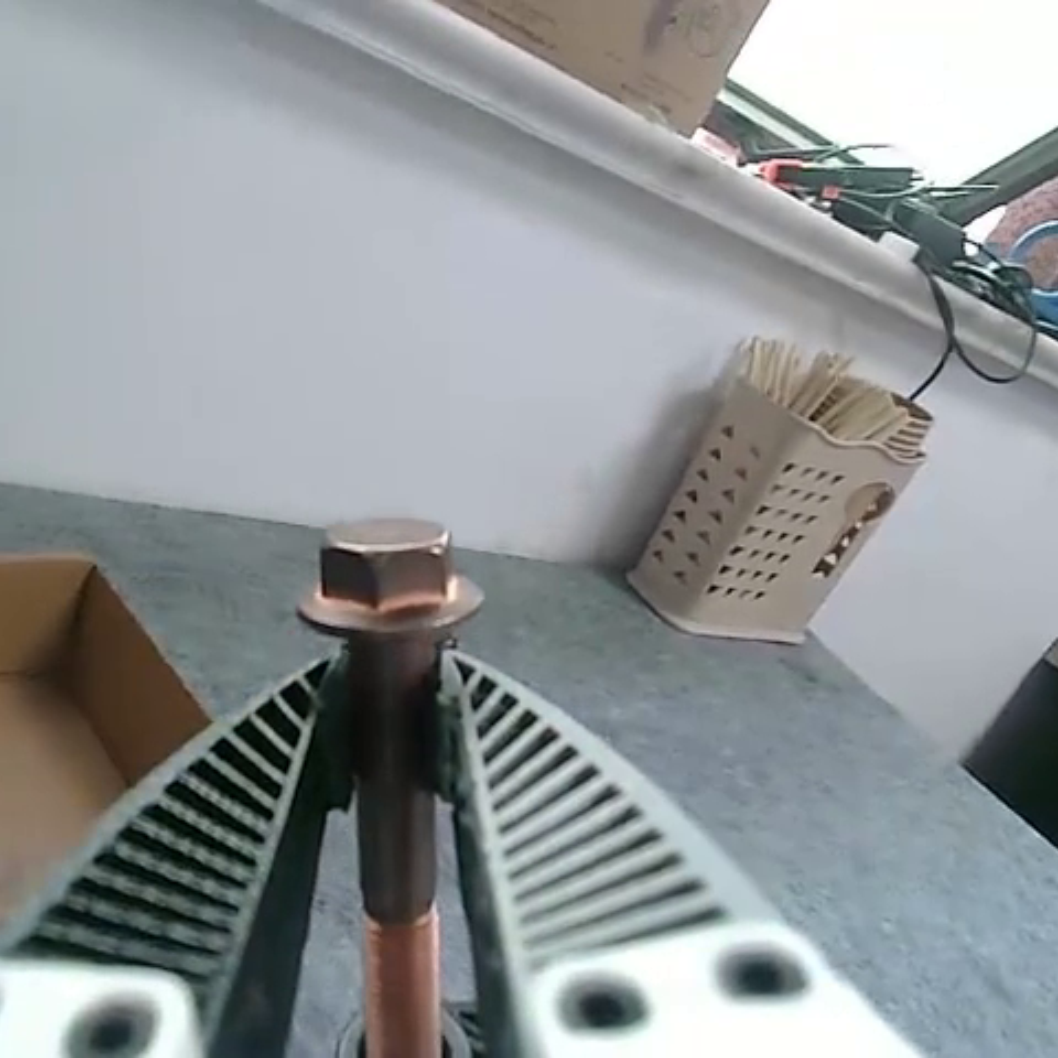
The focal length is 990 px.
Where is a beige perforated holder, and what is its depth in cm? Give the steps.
Pixel: (779, 505)
Opposite edges: (712, 633), (822, 430)
Size in the image = √((822 − 712)² + (633 − 430)²) = 231 px
True size ≈ 14.9 cm
Depth = focal length × true size ÷ size in the image = 990 × 14.9 ÷ 231 = 63.9 cm
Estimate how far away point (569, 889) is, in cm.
8.6
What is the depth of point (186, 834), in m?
0.10
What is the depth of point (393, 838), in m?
0.12
